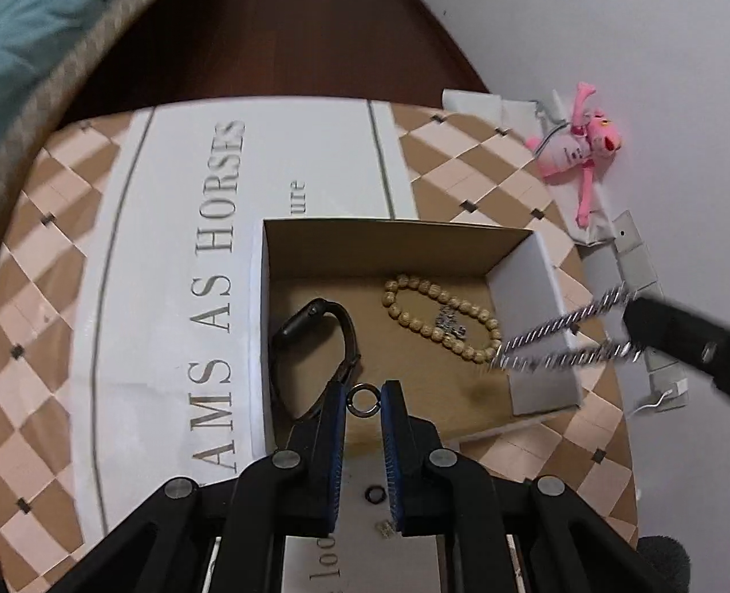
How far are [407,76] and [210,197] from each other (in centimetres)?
118.1

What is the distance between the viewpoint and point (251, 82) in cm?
95.3

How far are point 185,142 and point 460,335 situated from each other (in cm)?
28.8

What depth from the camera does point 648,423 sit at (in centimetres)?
55.5

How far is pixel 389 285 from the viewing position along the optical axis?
0.24 meters

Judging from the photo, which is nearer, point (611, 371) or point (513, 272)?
point (513, 272)

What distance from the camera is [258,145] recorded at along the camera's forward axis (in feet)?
0.93

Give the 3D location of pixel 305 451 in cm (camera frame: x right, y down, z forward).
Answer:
(-1.6, 4.1, 8.6)

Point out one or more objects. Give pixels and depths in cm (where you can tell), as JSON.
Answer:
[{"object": "small dark ring", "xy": [362, 402]}, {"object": "silver chain", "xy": [564, 337]}, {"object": "patterned table", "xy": [72, 426], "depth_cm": 16.6}, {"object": "earring", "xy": [387, 528]}, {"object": "black watch", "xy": [321, 329]}, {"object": "open cardboard box", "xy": [536, 369]}]

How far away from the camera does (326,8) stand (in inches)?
50.18

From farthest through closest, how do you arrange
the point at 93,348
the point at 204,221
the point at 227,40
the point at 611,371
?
1. the point at 227,40
2. the point at 611,371
3. the point at 204,221
4. the point at 93,348

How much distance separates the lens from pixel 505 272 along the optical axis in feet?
0.81

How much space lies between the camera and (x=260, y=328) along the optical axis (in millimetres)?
153

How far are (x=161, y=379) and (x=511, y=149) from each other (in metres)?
0.41

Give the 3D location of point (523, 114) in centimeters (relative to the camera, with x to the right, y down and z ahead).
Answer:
(42.1, -48.3, 77.3)

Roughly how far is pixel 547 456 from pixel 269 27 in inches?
64.05

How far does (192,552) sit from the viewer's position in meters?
0.05

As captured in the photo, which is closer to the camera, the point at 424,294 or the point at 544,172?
the point at 424,294
